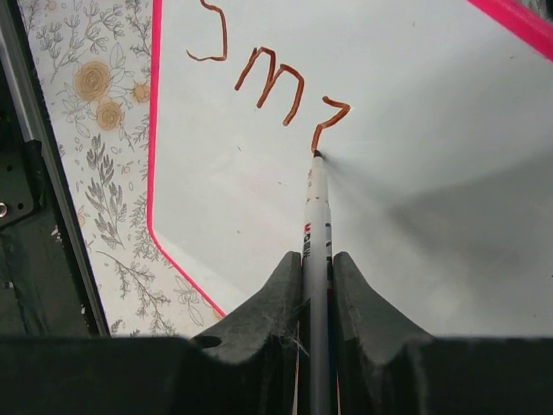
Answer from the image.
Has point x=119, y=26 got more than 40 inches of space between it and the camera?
no

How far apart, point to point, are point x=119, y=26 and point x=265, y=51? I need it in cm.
31.9 centimeters

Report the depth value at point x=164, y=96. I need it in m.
0.248 meters

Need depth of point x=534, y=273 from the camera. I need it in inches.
5.5 inches

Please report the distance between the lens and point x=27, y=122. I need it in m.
0.453 meters

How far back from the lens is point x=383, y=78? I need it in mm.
143 millimeters

